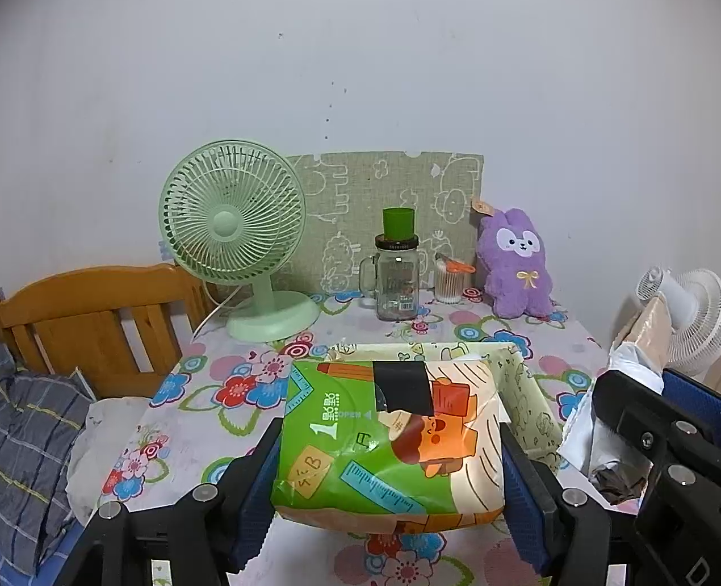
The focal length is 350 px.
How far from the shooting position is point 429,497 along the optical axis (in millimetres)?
85

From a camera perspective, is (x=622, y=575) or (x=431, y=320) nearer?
(x=622, y=575)

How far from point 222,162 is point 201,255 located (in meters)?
0.134

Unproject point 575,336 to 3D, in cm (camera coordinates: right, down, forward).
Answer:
(36.8, 6.6, 51.5)

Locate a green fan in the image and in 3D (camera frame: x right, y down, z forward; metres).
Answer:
[233, 233], at (-0.171, -0.083, 0.445)

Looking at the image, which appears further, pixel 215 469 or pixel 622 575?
pixel 215 469

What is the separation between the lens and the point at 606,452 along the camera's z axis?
0.085 m

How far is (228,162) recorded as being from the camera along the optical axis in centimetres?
41.5

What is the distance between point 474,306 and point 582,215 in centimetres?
35.4

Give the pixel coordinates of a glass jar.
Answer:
[395,278]

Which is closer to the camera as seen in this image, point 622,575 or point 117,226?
point 622,575

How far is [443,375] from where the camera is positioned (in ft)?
0.359

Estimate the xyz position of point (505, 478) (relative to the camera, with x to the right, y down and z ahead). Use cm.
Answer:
(4.1, 5.3, 8.4)

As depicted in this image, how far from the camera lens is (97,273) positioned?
65.5 cm

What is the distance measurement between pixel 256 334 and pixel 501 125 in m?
0.600

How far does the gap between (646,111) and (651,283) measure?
0.433 m

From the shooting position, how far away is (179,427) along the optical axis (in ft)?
1.229

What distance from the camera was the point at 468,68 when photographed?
552mm

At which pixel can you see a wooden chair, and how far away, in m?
(93, 323), 0.709 m

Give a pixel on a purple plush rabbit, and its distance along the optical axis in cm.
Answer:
(513, 272), 57.9 cm

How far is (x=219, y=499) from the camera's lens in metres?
0.069
